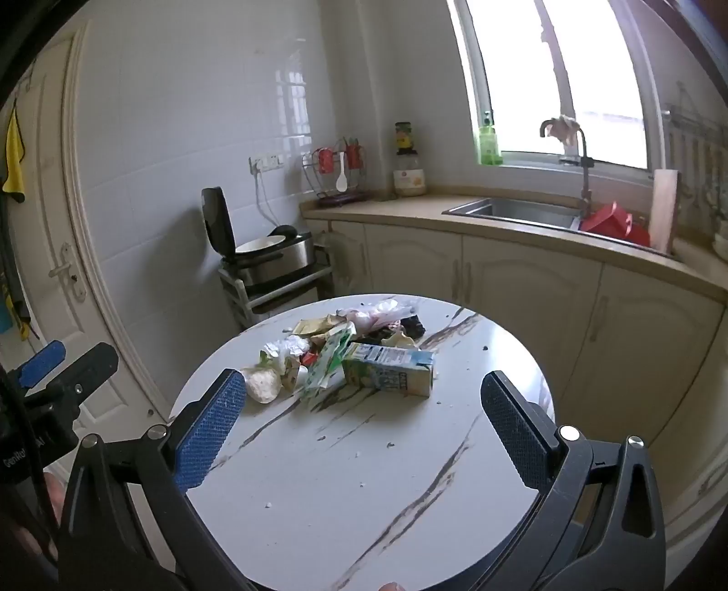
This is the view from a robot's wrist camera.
> Point to the drink carton, then give the depth in m. Not visible? Then just say "N/A".
<389, 371>, 0.327 m
